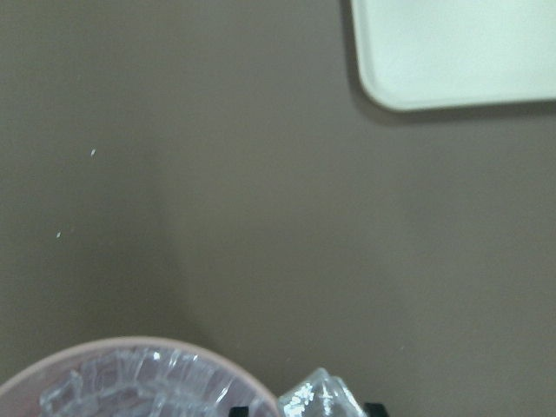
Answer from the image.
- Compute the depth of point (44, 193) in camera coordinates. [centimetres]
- 30.7 centimetres or so.
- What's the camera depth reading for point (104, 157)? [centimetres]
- I'd say 31.4 centimetres.
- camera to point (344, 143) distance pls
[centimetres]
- Roughly 32.5 centimetres from the viewpoint.
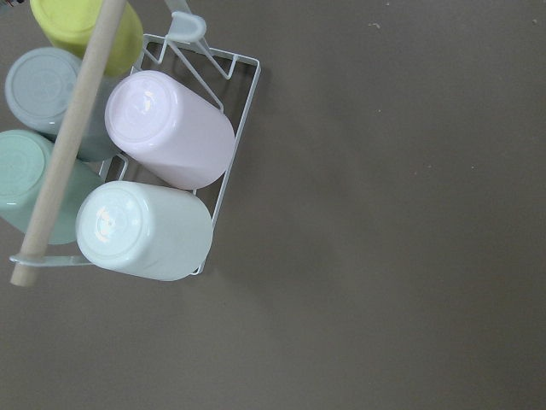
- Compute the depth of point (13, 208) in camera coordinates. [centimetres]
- 25.2 centimetres or so.
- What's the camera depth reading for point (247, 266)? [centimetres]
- I'd say 39.7 centimetres.
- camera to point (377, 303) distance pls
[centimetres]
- Roughly 38.4 centimetres from the viewpoint.
